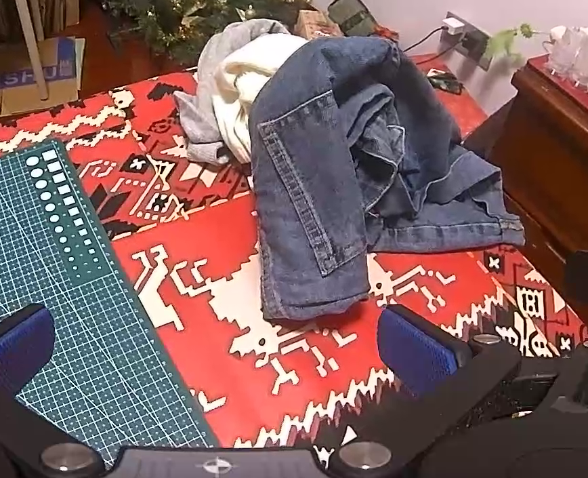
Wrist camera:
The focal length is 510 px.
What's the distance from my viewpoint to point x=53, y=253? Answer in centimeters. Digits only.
39.4
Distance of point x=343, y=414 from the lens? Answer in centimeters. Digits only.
35.0
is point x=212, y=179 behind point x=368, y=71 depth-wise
Yes.
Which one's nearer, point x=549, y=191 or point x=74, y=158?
point x=74, y=158
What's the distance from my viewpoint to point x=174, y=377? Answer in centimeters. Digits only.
34.7
